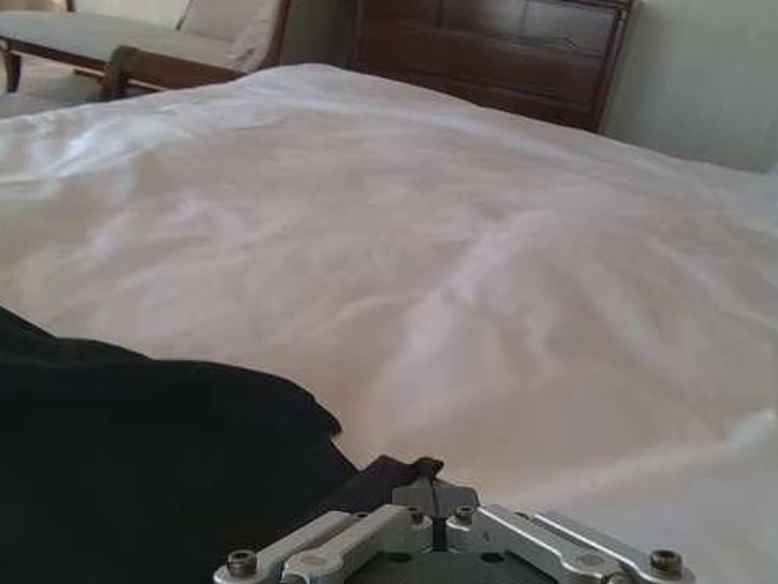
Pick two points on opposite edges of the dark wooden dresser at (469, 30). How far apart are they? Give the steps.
Physical size ≈ 111.8 cm
Edge pixels: (359, 5), (615, 64)
Size in the image = sqrt((615 - 359)^2 + (64 - 5)^2) = 263 px
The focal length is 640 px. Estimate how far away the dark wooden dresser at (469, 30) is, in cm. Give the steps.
Distance = focal length * physical size / size in the image = 640 * 111.8 / 263 = 272.1 cm
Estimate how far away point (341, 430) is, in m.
0.36
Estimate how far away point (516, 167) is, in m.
0.86
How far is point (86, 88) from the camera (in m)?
3.66
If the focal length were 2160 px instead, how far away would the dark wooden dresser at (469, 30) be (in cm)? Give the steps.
Distance = focal length * physical size / size in the image = 2160 * 111.8 / 263 = 918.2 cm
